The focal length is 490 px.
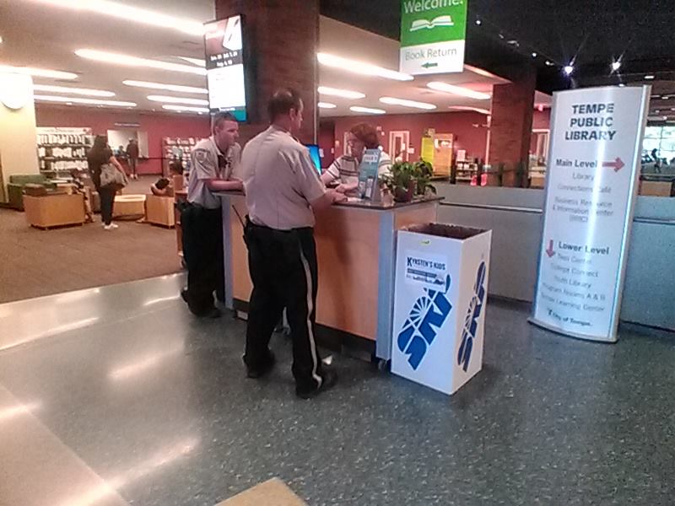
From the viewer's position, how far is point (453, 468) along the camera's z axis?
205 cm

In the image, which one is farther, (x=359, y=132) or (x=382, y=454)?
(x=359, y=132)

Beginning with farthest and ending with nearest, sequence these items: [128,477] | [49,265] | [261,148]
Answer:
[49,265] → [261,148] → [128,477]

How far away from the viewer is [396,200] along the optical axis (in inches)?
115

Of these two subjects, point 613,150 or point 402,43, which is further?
point 402,43

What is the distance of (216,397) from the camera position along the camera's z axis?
2.62 metres

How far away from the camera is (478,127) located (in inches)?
706

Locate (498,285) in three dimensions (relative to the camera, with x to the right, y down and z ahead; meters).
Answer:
(1.43, 0.29, 4.36)

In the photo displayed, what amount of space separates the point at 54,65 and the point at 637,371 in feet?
31.8

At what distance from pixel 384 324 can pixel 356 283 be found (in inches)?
12.1

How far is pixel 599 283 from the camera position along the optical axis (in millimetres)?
3367

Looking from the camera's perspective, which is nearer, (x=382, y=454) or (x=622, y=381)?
(x=382, y=454)

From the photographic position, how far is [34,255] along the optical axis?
238 inches

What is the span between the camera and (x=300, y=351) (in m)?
2.65

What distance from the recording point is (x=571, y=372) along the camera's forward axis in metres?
2.98

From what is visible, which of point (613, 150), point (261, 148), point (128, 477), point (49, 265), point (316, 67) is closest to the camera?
point (128, 477)

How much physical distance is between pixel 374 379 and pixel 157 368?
4.26 ft

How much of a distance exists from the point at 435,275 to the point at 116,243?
5600 mm

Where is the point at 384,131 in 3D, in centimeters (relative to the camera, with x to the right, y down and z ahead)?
(190, -492, 1995)

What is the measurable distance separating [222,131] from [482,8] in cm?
347

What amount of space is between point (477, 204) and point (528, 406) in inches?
86.6

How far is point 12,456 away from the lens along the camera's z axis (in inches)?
82.5

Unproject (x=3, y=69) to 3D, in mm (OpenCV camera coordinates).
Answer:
(-6199, -3409, 9125)
